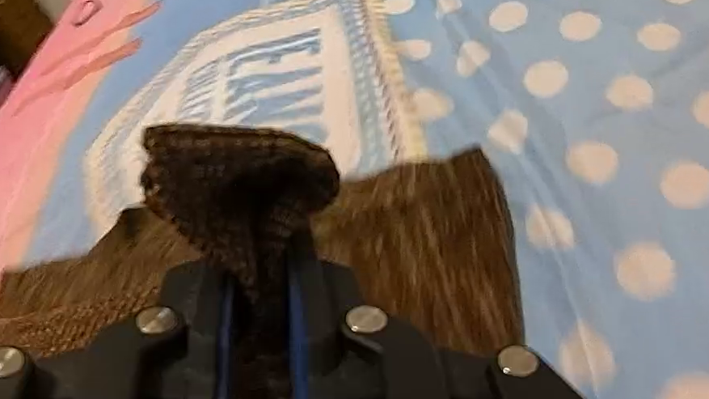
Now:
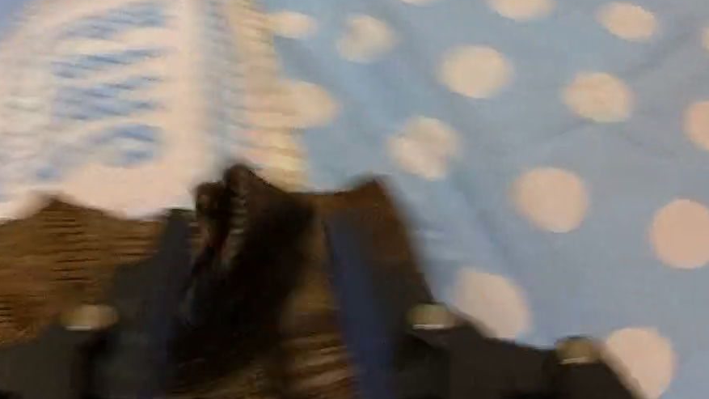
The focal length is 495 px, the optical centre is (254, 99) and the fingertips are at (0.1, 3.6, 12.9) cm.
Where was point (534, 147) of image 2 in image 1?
[583, 129]
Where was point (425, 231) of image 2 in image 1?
[510, 182]
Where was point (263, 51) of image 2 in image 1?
[398, 68]
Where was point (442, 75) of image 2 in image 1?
[524, 83]
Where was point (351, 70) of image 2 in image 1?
[462, 80]
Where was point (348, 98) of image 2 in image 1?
[459, 100]
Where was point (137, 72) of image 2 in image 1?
[301, 86]
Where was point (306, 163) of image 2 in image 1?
[430, 145]
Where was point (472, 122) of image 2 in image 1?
[542, 113]
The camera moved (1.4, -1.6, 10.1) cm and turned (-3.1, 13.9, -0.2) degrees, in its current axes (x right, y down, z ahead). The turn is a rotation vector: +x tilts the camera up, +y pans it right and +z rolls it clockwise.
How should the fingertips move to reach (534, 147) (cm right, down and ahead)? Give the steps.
In image 1: (583, 129)
Lens distortion: too large to triangulate
Depth ~ 17.1 cm
Right of the camera ~ 11.0 cm
Down from the camera ~ 1.9 cm
Offset = (right, down, depth) - fingertips = (11.0, 1.9, 17.1) - (0.1, 3.6, 12.9) = (10.9, -1.7, 4.2) cm
Between the fingers? no
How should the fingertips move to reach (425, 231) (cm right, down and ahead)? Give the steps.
In image 1: (510, 182)
Lens distortion: significant, but it mostly cancels in the depth
With the camera's turn undone = (510, 182) rotated by (3.1, -13.9, 0.2) degrees = (371, 149)
Shift in y = 149 - 231 = -82 px
Pixels from centre = 149 - 99 = 50 px
Depth = (focal length * move down - pixels from centre * move ahead) / shift = (495 * (-1.6) - 50 * 10.1) / (-82) = (-792 - 505) / (-82) = -1297 / (-82) = 15.8 cm
Right of the camera ~ 5.9 cm
Down from the camera ~ 4.5 cm
Offset = (right, down, depth) - fingertips = (5.9, 4.5, 15.8) - (0.1, 3.6, 12.9) = (5.8, 0.9, 2.9) cm
Between the fingers? no
